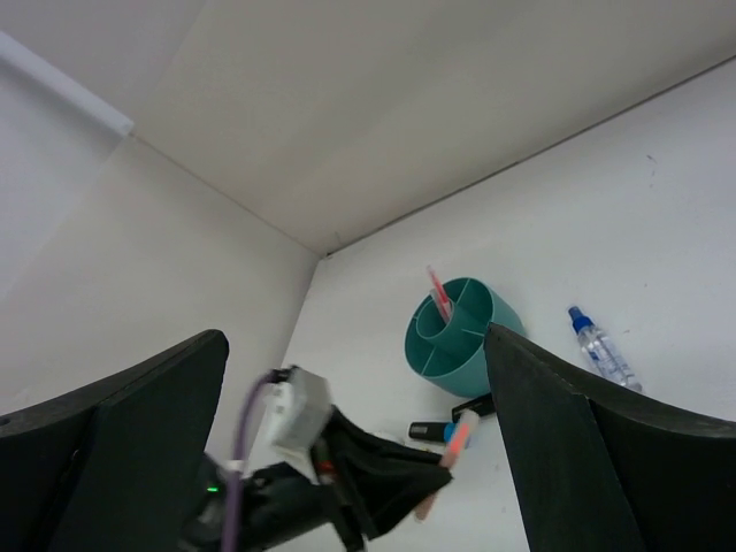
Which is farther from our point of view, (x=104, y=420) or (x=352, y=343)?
(x=352, y=343)

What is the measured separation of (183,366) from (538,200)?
28.13 inches

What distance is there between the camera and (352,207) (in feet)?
3.541

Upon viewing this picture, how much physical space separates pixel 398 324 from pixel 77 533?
767 mm

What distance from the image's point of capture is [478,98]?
0.759m

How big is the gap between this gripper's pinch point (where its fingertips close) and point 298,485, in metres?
0.244

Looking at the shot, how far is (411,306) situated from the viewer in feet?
2.748

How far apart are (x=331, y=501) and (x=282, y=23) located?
71.3 centimetres

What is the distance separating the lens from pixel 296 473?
13.73 inches

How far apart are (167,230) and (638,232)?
0.935m

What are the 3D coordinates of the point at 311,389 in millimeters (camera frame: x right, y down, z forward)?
(-41, 76, 312)

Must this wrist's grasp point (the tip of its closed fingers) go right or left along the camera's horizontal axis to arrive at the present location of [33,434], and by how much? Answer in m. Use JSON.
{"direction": "left", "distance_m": 0.045}

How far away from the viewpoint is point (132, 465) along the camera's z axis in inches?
3.60

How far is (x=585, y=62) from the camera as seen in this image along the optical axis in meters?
0.669

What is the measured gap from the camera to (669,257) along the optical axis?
522 mm

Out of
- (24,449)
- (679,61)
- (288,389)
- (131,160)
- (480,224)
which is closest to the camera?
(24,449)

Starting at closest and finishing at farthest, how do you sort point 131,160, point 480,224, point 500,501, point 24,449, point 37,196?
point 24,449 → point 500,501 → point 480,224 → point 37,196 → point 131,160

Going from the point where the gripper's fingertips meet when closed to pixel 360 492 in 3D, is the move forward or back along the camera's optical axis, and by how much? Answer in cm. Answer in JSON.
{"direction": "forward", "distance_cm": 19.5}

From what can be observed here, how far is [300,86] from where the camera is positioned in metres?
0.827

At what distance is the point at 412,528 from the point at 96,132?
1.024m

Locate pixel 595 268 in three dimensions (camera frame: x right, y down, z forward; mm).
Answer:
(293, -14, 588)

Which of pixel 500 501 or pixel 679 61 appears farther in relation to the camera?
pixel 679 61

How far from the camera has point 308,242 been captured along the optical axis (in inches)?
49.05

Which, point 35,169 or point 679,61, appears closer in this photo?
point 679,61

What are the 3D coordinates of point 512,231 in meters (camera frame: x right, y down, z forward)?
(0.233, -0.078, 0.744)

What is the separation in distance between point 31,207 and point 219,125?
0.399 meters

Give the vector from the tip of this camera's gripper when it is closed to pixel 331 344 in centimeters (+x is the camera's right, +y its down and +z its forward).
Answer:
(-7.7, 12.0, 82.2)
